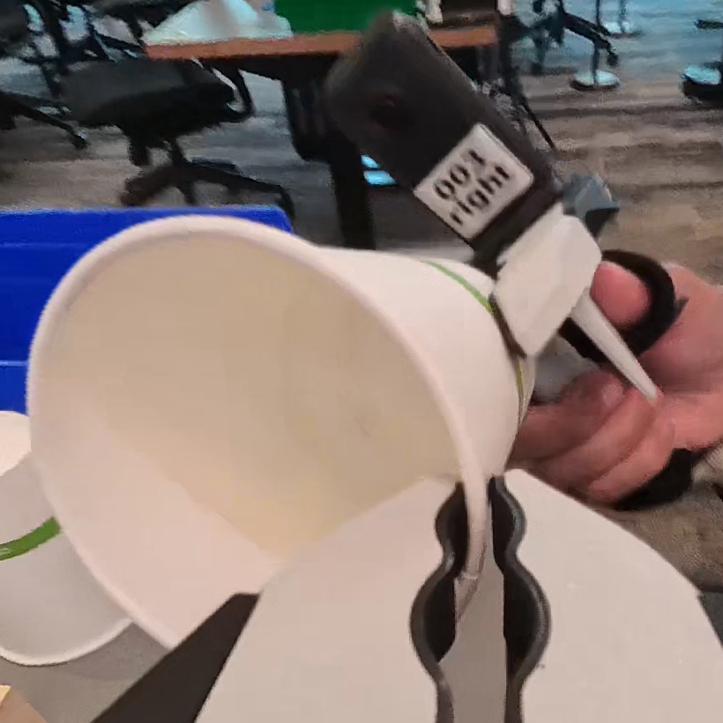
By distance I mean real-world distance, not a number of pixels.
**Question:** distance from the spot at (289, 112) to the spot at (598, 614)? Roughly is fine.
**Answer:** The spot at (289, 112) and the spot at (598, 614) sit about 2977 mm from each other.

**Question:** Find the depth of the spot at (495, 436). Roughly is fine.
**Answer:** Along the camera's viewing axis, the spot at (495, 436) is 136 mm out.

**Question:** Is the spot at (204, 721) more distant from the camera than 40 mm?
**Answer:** yes

